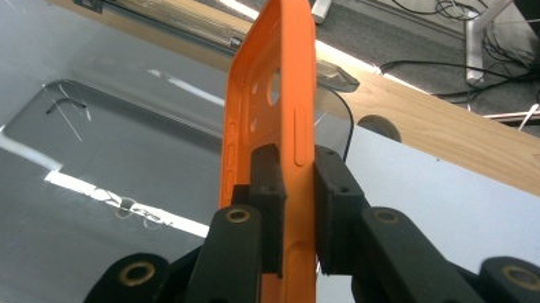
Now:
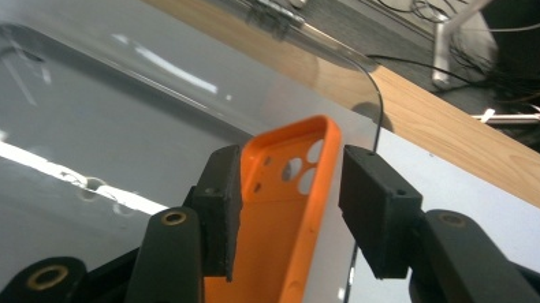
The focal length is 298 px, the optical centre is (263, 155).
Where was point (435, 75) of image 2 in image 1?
[469, 74]
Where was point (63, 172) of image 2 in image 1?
[106, 195]
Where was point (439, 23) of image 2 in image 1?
[469, 21]
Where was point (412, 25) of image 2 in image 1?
[438, 26]
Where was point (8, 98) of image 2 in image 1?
[61, 139]
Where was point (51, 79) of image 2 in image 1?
[91, 118]
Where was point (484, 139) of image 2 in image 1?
[502, 140]
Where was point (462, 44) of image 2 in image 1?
[498, 39]
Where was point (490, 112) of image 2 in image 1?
[534, 107]
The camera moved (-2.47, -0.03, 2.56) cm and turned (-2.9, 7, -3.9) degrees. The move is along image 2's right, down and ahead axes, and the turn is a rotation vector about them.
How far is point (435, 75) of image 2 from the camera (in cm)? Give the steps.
In image 1: (469, 74)
Lens distortion: small
Corrected for the turn = (469, 74) rotated by (2.9, -7, 3.9) degrees = (427, 76)
Shift in x = 427 - 435 = -8 px, too small to triangulate
Depth ≈ 139.9 cm
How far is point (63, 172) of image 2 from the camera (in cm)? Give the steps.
In image 1: (106, 195)
Lens distortion: small
Corrected for the turn = (106, 195) rotated by (2.9, -7, 3.9) degrees = (55, 169)
Shift in x = 55 - 63 = -8 px, too small to triangulate
Depth ≈ 17.0 cm
